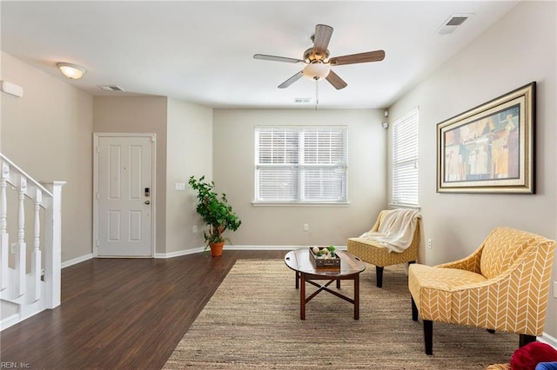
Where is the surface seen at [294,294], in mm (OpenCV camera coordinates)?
(178, 1217, 2904)

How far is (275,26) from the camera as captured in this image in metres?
2.46

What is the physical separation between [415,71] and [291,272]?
3.15 m

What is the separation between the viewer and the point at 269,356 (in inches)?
73.1

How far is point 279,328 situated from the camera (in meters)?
2.21

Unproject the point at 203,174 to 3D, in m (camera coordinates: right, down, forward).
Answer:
(-1.41, -0.20, 4.93)

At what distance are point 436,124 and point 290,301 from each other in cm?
284

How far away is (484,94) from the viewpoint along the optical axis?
256 centimetres

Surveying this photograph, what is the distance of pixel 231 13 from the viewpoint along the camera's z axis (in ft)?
7.53

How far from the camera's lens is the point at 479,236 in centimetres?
263

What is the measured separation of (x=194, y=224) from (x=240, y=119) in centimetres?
216

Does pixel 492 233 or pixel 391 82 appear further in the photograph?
pixel 391 82

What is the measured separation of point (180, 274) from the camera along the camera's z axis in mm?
3578

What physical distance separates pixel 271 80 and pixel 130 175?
2860mm

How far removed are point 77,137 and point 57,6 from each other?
246 cm

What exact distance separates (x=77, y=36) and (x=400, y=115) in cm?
450

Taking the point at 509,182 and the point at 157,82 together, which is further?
the point at 157,82

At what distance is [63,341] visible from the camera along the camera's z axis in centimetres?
201

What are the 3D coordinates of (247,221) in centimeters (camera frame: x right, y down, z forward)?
(-59, 69, 503)

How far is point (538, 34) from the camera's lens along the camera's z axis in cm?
201

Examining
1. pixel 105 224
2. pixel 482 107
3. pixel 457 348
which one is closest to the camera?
pixel 457 348

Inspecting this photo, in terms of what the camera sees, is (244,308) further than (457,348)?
Yes

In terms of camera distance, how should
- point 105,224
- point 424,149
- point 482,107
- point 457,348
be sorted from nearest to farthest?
1. point 457,348
2. point 482,107
3. point 424,149
4. point 105,224
